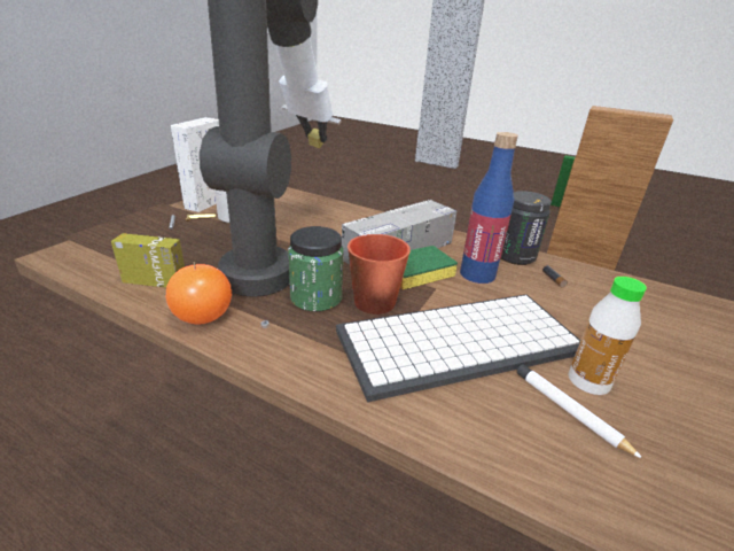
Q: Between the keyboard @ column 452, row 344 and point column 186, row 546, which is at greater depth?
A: Point column 186, row 546.
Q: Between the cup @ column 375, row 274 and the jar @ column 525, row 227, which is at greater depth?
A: The jar.
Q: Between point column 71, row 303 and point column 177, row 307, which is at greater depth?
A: Point column 71, row 303.
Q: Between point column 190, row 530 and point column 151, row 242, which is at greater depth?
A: Point column 190, row 530.
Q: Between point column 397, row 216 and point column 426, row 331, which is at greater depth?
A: Point column 397, row 216.
